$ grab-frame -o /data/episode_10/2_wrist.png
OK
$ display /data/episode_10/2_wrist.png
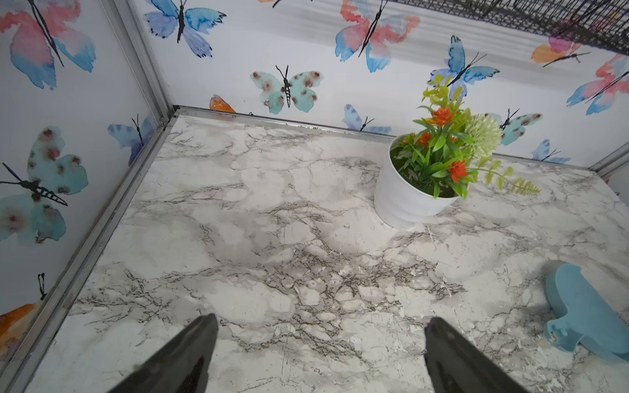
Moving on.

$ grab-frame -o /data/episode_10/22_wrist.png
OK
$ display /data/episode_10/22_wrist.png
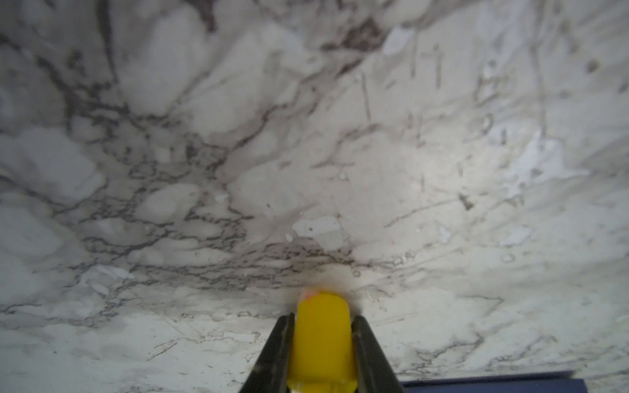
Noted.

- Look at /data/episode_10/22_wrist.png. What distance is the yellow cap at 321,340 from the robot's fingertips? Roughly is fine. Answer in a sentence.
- Measured at the fingertips, my distance to the yellow cap at 321,340 is 1 in.
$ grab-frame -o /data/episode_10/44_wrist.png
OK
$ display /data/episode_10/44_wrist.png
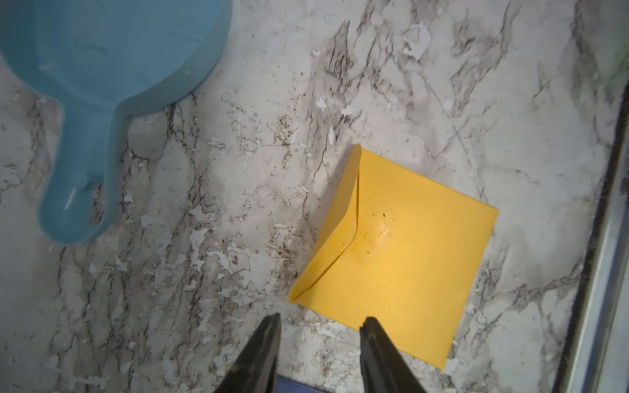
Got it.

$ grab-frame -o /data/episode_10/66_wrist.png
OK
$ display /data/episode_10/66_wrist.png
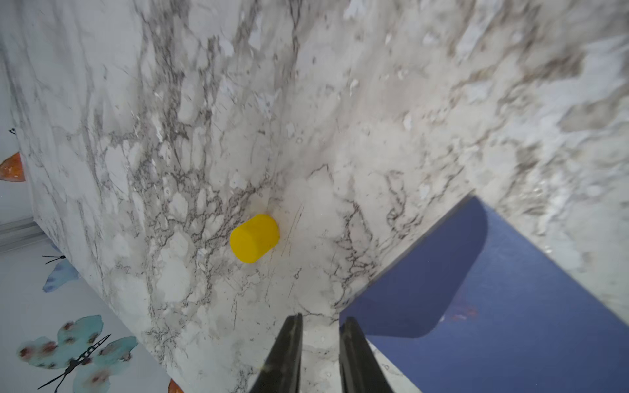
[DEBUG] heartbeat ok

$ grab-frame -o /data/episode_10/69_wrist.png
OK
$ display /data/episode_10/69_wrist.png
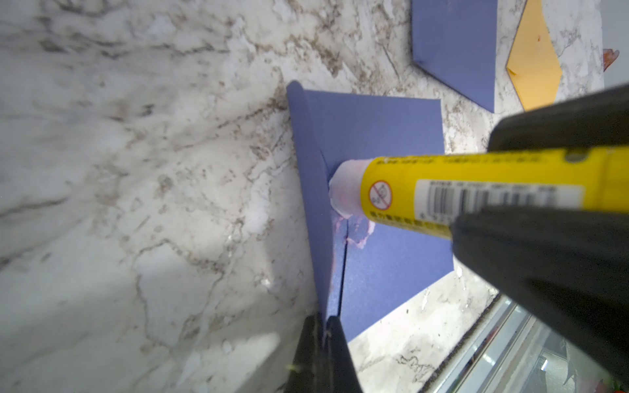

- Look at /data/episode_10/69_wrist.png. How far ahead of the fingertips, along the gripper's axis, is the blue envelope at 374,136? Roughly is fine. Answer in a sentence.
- The remaining forward travel before the fingers are even with the blue envelope at 374,136 is 2 in.
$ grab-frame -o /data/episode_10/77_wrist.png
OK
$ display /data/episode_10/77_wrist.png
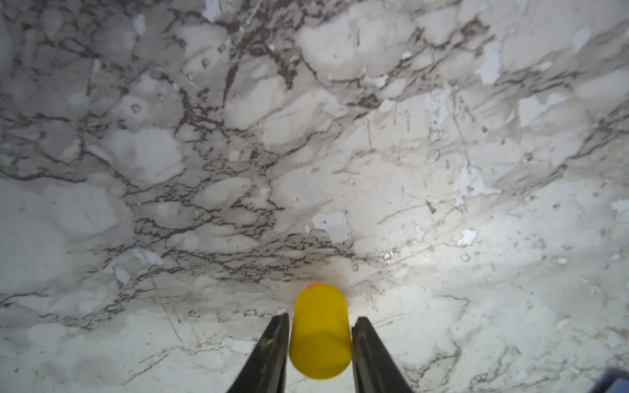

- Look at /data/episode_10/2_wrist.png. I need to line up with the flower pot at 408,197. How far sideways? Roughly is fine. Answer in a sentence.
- I need to move sideways to line up with the flower pot at 408,197, and the move is 5 in to the right.
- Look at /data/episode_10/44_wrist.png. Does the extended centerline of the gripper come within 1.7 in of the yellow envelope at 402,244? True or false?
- False.
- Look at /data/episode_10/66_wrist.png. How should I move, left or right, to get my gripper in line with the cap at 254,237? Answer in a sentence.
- With the gripper as reference, the cap at 254,237 sits to the left.
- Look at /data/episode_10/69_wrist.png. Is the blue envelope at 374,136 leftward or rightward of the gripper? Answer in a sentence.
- The blue envelope at 374,136 is positioned to the gripper's right.
